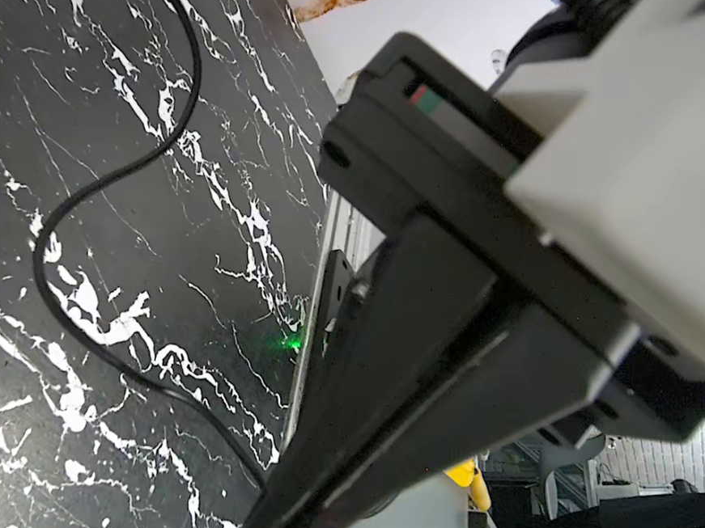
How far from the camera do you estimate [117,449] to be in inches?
9.67

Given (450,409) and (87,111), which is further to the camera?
(87,111)

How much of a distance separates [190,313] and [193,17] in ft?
0.643

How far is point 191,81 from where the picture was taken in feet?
1.154

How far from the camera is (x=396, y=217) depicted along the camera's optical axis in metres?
0.123

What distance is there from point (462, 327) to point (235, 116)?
1.068 feet

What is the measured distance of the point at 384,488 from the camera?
0.377 feet

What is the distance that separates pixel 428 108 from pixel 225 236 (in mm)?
261

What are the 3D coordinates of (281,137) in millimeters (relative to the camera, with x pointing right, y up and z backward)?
(-63, 102, -463)

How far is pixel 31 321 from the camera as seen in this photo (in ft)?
0.690

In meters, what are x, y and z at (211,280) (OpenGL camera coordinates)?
(-0.091, -0.010, -0.338)

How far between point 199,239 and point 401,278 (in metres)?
0.244

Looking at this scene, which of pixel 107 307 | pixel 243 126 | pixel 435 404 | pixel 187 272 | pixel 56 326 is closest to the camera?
pixel 435 404

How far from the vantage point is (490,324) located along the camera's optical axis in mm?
116

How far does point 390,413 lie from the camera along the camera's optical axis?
0.376 feet

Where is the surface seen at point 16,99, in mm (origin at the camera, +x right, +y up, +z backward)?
(-151, 70, -218)

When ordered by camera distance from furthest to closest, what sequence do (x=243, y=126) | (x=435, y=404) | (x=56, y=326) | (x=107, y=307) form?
(x=243, y=126)
(x=107, y=307)
(x=56, y=326)
(x=435, y=404)

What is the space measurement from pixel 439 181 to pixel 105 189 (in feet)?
0.679

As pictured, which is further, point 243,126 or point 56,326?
point 243,126

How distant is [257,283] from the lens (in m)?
0.391

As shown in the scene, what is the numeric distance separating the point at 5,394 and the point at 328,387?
15.6cm

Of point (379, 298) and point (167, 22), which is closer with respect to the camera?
point (379, 298)

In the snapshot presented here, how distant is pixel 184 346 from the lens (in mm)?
304
